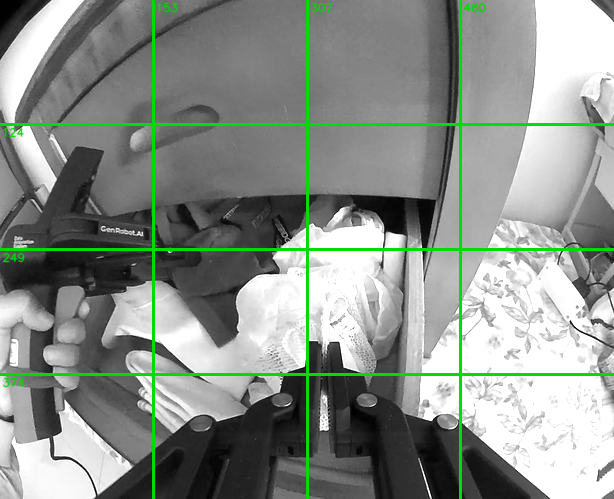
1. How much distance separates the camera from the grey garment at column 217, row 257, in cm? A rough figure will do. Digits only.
24
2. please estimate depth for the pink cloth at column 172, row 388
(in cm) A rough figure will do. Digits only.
14
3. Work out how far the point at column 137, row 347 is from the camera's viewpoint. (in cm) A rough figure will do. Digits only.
24
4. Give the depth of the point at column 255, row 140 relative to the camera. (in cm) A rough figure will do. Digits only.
16
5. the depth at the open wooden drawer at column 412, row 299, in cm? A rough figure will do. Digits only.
16
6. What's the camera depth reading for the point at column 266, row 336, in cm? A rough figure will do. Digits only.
15
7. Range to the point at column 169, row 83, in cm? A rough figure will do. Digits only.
13
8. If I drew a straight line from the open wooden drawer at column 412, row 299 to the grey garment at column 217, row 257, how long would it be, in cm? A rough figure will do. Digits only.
18
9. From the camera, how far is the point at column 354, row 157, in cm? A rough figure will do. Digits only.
16
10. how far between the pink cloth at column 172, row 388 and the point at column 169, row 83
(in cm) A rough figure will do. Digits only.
21
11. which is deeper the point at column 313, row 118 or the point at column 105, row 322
point at column 105, row 322
